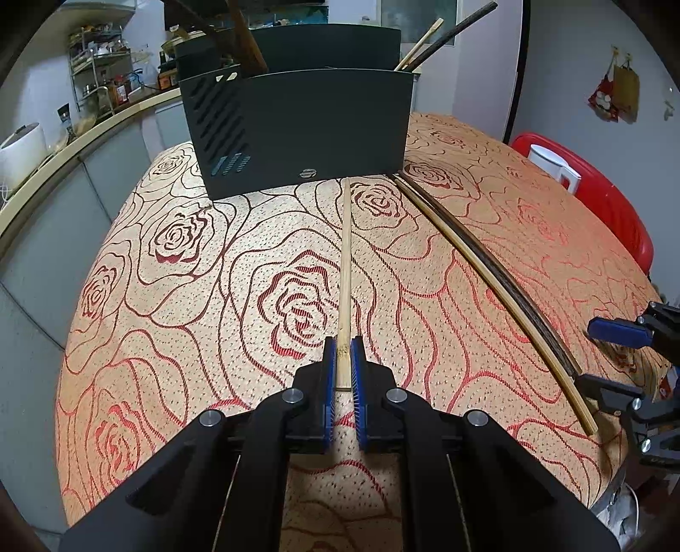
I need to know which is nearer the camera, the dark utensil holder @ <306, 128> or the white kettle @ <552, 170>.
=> The dark utensil holder.
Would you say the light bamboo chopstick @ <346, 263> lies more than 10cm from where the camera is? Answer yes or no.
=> Yes.
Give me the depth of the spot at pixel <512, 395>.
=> ~11.0cm.
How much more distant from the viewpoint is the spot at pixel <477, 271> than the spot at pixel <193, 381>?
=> ~5.2cm.
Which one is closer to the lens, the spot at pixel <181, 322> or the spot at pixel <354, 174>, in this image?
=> The spot at pixel <181, 322>.
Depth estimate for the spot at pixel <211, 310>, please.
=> ~14.7cm.
